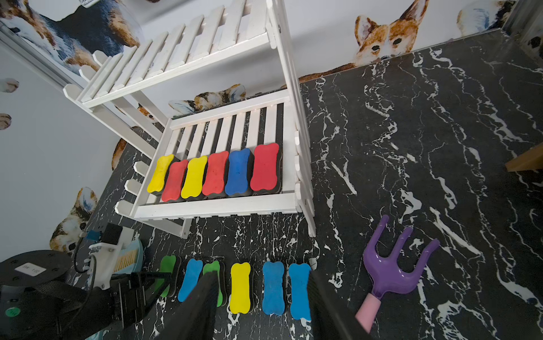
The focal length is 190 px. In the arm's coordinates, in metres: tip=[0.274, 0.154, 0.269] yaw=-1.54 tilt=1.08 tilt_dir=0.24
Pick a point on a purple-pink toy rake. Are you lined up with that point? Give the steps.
Purple-pink toy rake: at (391, 279)
Spot straight below the gripper: (322, 298)
Offset right in the picture ≈ 0.100 m
Offset up in the picture ≈ 0.021 m
Picture right, in the arm's axes = (cos(yaw), sin(yaw)) = (cos(-1.54), sin(-1.54)) = (0.031, -1.000)
Picture up, in the arm's axes = (-sin(yaw), cos(yaw)) = (1.000, 0.031)
Move = offset right × picture right + offset up × picture up = 0.100 × (0.031, -1.000) + 0.021 × (1.000, 0.031) = (0.024, -0.099) m
New position = tip + move = (0.274, 0.154) + (0.024, -0.099) = (0.298, 0.055) m
Length of the move = √(0.024² + (-0.099)²) = 0.102 m
Lined up (within 0.02 m)? 0.102 ≥ 0.02, so no
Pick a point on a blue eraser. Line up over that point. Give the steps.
Blue eraser: at (298, 271)
Spot straight below the gripper: (322, 298)
Offset right in the picture ≈ -0.030 m
Offset up in the picture ≈ 0.035 m
Picture right, in the arm's axes = (cos(yaw), sin(yaw)) = (cos(-1.54), sin(-1.54)) = (0.031, -1.000)
Picture up, in the arm's axes = (-sin(yaw), cos(yaw)) = (1.000, 0.031)
Move = offset right × picture right + offset up × picture up = -0.030 × (0.031, -1.000) + 0.035 × (1.000, 0.031) = (0.034, 0.031) m
New position = tip + move = (0.274, 0.154) + (0.034, 0.031) = (0.308, 0.185) m
Length of the move = √(0.034² + 0.031²) = 0.046 m
Lined up already (within 0.02 m)? 0.046 ≥ 0.02, so no
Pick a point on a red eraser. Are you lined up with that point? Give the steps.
Red eraser: at (178, 168)
Spot straight below the gripper: (322, 298)
Offset right in the picture ≈ -0.195 m
Offset up in the picture ≈ 0.173 m
Picture right, in the arm's axes = (cos(yaw), sin(yaw)) = (cos(-1.54), sin(-1.54)) = (0.031, -1.000)
Picture up, in the arm's axes = (-sin(yaw), cos(yaw)) = (1.000, 0.031)
Move = offset right × picture right + offset up × picture up = -0.195 × (0.031, -1.000) + 0.173 × (1.000, 0.031) = (0.167, 0.200) m
New position = tip + move = (0.274, 0.154) + (0.167, 0.200) = (0.441, 0.354) m
Length of the move = √(0.167² + 0.200²) = 0.261 m
Lined up (within 0.02 m)? 0.261 ≥ 0.02, so no
